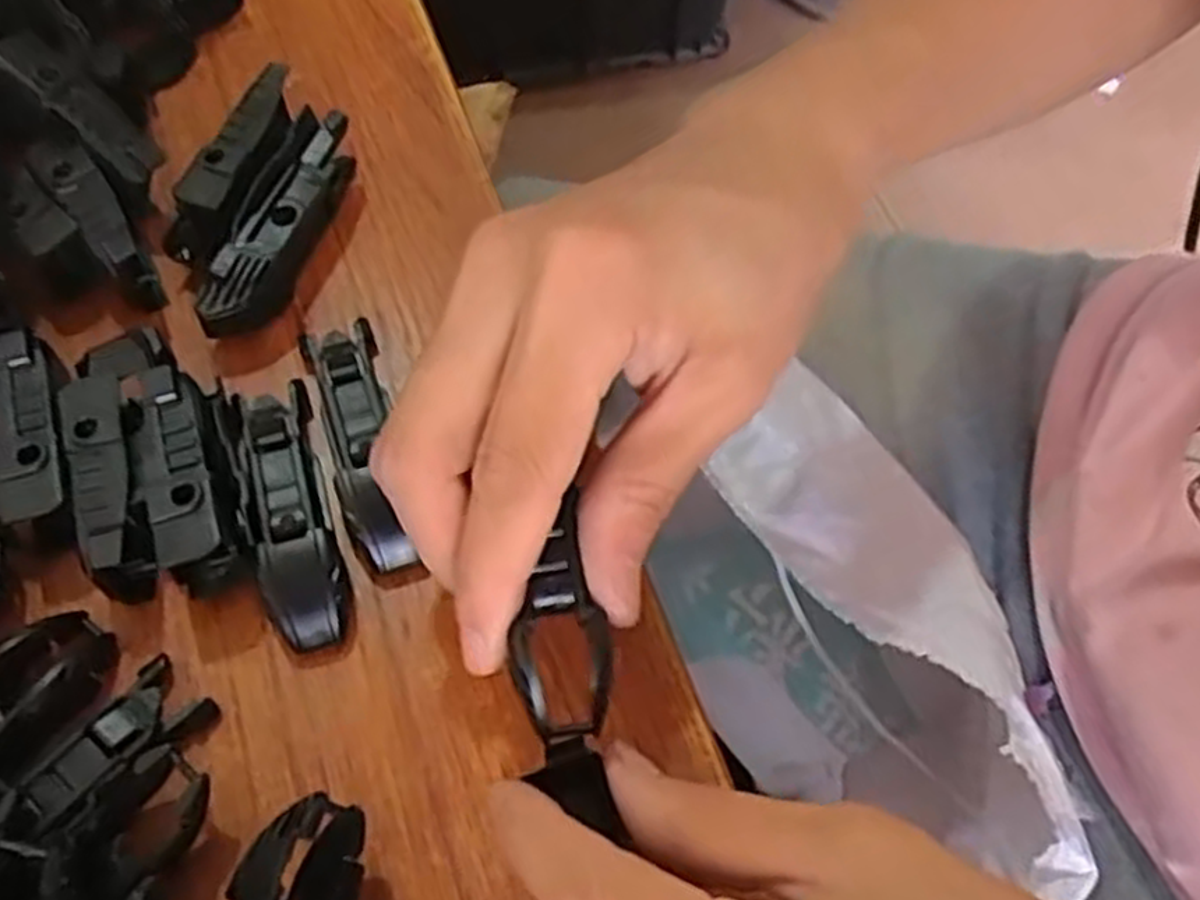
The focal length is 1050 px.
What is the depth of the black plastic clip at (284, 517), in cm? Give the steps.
Endpoints: (261, 395), (321, 651)
Real span ≈ 6.5 cm
Apparent span = sqrt((321 - 261)^2 + (651 - 395)^2) = 263 px
Distance from the camera = focal length * real span / apparent span = 1050 * 6.5 / 263 = 26.0 cm
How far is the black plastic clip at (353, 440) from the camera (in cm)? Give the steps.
Endpoints: (333, 331), (395, 575)
Real span ≈ 6.4 cm
Apparent span = sqrt((395 - 333)^2 + (575 - 331)^2) = 252 px
Distance from the camera = focal length * real span / apparent span = 1050 * 6.4 / 252 = 26.7 cm
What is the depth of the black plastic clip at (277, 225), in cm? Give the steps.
Endpoints: (347, 117), (199, 320)
Real span ≈ 6.9 cm
Apparent span = sqrt((347 - 199)^2 + (320 - 117)^2) = 251 px
Distance from the camera = focal length * real span / apparent span = 1050 * 6.9 / 251 = 28.9 cm
